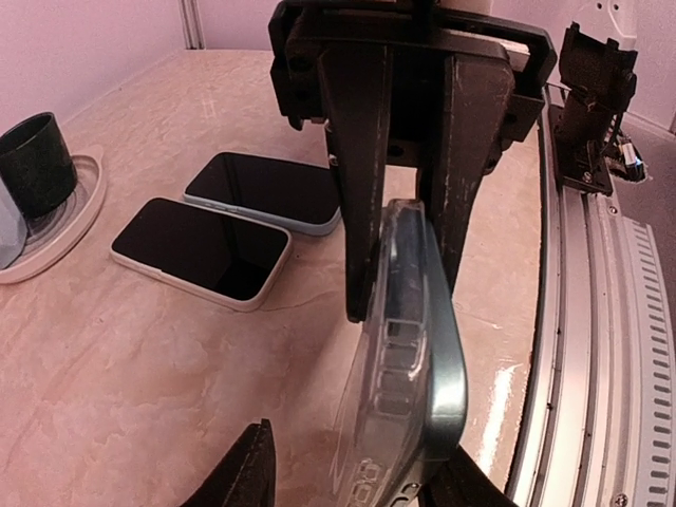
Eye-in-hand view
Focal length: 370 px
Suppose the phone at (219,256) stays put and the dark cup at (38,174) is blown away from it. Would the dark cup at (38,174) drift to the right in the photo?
no
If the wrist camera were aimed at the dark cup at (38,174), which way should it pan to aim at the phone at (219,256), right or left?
right
